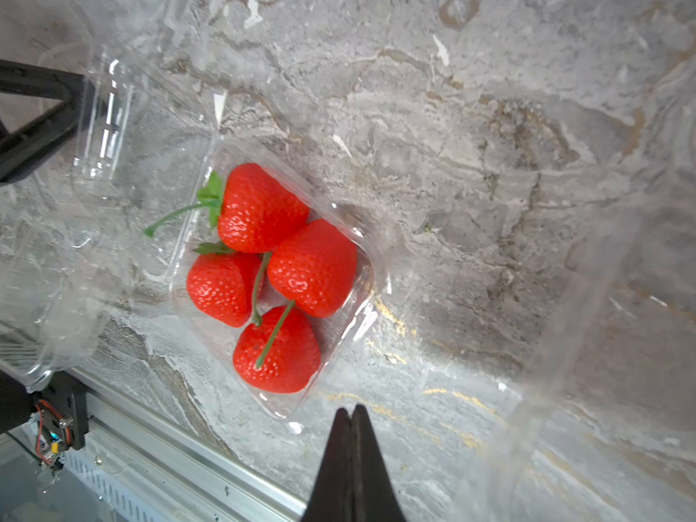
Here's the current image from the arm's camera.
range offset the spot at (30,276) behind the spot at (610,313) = 8 inches
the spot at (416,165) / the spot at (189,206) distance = 6 inches
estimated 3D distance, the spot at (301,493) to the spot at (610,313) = 8 inches
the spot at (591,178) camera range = 4 inches
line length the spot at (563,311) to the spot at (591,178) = 2 inches
